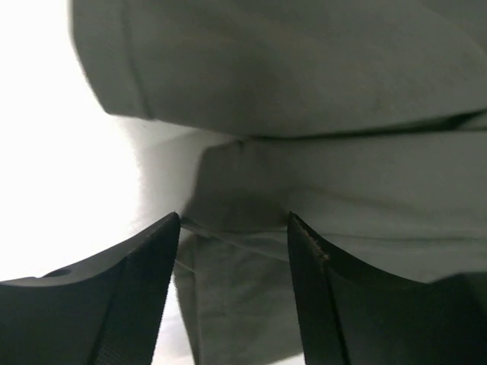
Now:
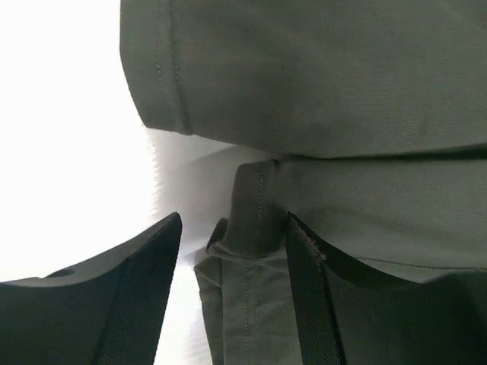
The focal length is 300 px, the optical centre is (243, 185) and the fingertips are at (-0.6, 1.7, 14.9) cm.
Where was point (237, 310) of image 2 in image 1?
[212, 293]
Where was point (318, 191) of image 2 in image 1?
[284, 170]
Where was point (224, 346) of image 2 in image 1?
[200, 330]
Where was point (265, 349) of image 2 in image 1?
[241, 330]
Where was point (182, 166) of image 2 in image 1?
[144, 149]
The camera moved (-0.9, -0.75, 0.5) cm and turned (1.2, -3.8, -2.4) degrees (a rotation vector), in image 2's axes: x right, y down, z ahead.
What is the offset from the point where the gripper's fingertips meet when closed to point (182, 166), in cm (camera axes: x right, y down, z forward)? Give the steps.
Match in image 1: (144, 149)
Lens distortion: small
Without the rotation = (144, 149) rotated by (-1.2, 3.8, 2.4) degrees = (167, 152)
Shift in x = 167 - 182 = -15 px
Pixels from centre = 167 - 243 = -76 px
Depth = (focal length · move right - pixels from centre · move ahead) / shift = (300 · (-0.9) - (-76) · 0.5) / (-15) = (-270 - (-38)) / (-15) = -232 / (-15) = 15.5 cm
Right of the camera = (x - centre x) · depth / focal length = (182 - 243) · 15.5 / 300 = -3.2 cm
Down from the camera = (y - centre y) · depth / focal length = (166 - 185) · 15.5 / 300 = -1.0 cm
Offset = (right, down, depth) - fingertips = (-3.2, -1.0, 15.5) - (-0.6, 1.7, 14.9) = (-2.6, -2.7, 0.6) cm
Between the fingers? no
